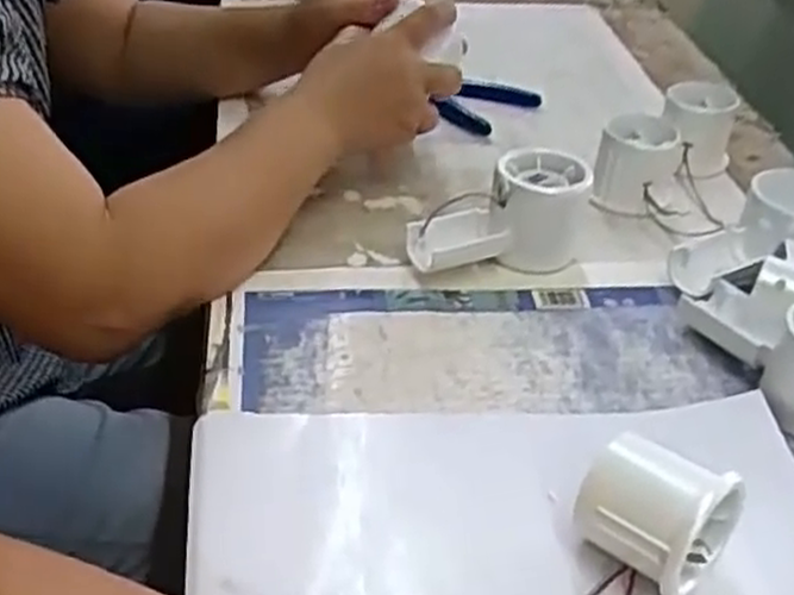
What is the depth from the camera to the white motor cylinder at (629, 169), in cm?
63.6
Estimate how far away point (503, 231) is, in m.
0.532
